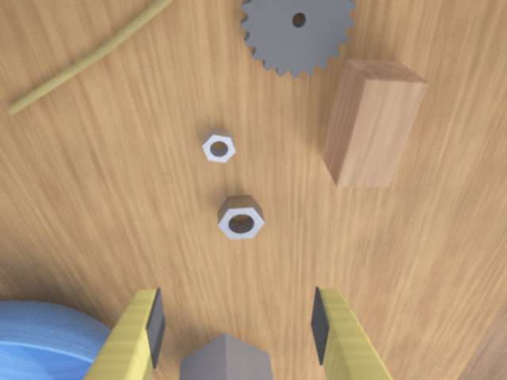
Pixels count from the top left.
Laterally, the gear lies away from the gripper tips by 0.029 metres right.
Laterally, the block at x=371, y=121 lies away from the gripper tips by 0.063 metres right.
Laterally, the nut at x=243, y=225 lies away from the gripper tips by 0.002 metres right.
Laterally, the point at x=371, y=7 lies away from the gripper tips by 0.064 metres right.
